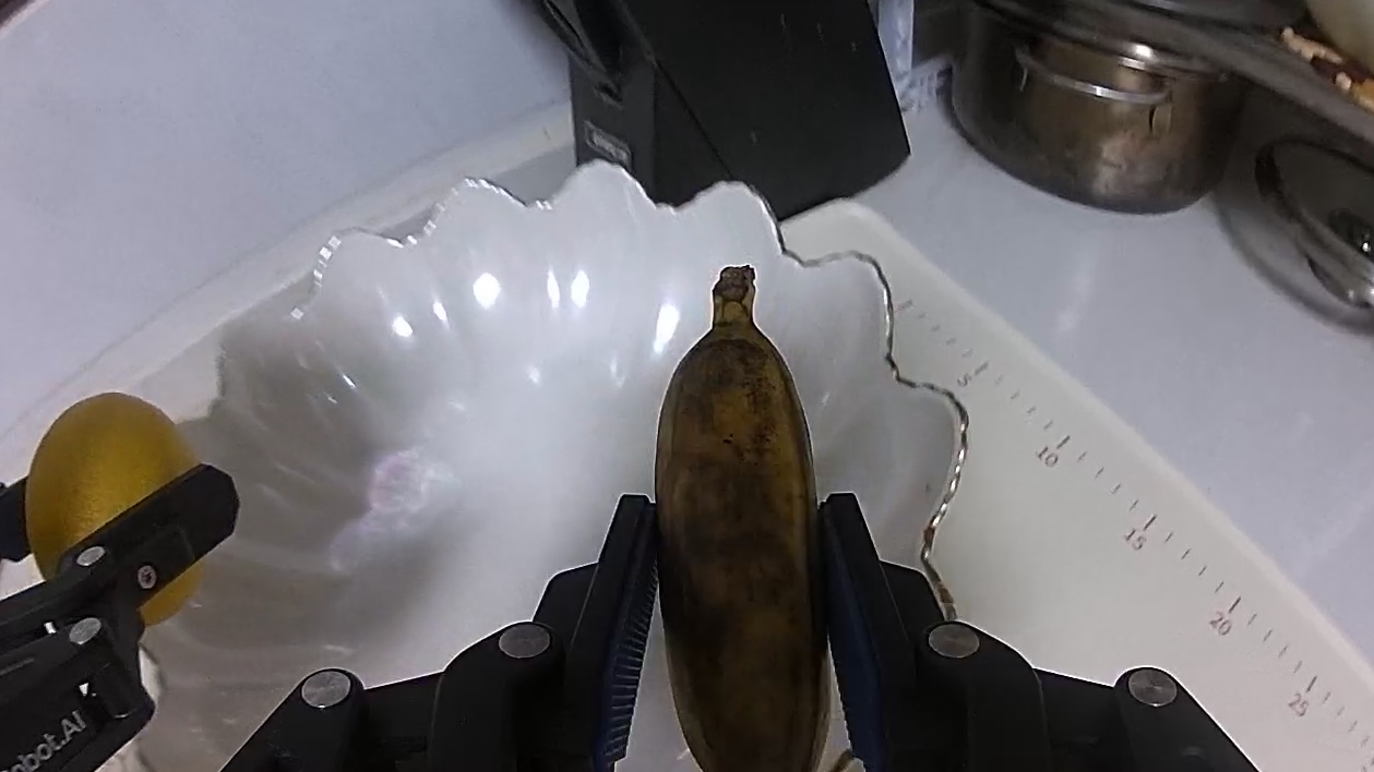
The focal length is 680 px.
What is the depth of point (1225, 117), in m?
0.292
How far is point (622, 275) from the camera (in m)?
0.268
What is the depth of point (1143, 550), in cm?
20.6
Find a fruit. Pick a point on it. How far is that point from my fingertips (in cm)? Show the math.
Where the fingertips would meet: at (740, 522), depth ≈ 12.9 cm
Fruit: at (735, 484), depth ≈ 11.0 cm
Forward = object depth - fingertip depth = 11.0 - 12.9 = -1.9 cm
Right of the fingertips ≈ -0.1 cm
Down from the fingertips ≈ -1.2 cm
Straight-line distance = √(forward² + right² + down²) = √((-1.9)² + (-0.1)² + (-1.2)²) = 2.2 cm
